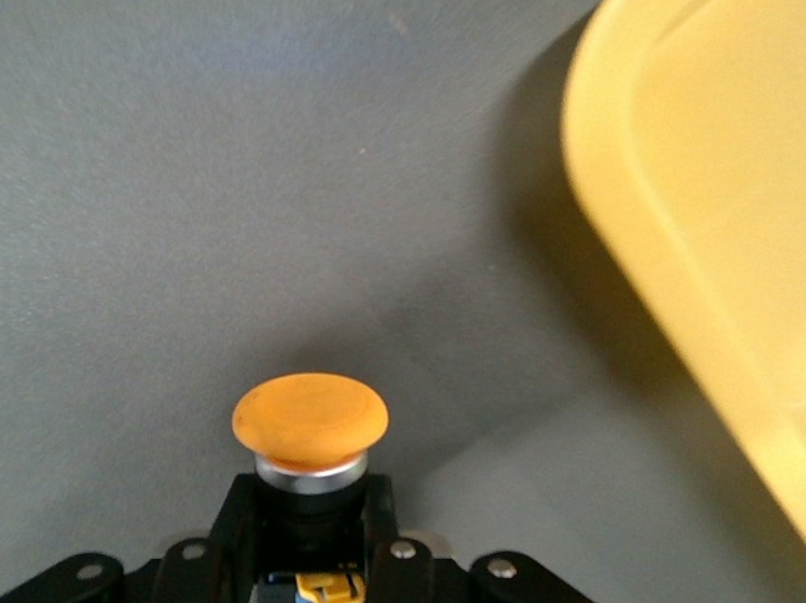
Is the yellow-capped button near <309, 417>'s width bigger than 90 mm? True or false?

False

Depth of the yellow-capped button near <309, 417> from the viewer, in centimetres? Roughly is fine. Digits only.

14

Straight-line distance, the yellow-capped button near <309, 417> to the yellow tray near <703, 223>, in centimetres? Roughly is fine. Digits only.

13

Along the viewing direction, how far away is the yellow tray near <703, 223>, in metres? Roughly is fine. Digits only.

0.16

